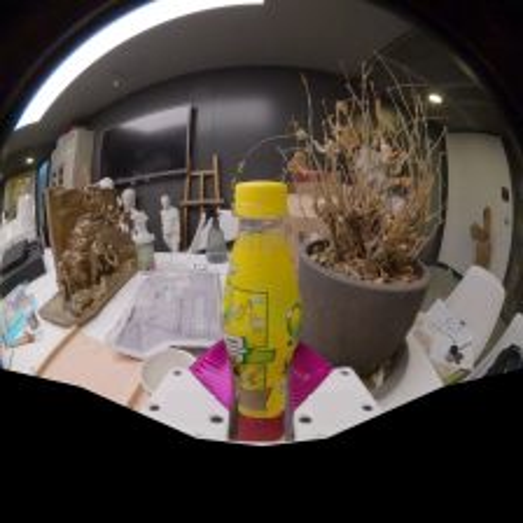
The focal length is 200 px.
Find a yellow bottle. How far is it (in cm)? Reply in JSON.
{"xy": [262, 302], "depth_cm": 10.6}
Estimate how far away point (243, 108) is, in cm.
187.0
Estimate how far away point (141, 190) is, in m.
2.23
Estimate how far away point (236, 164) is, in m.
2.12
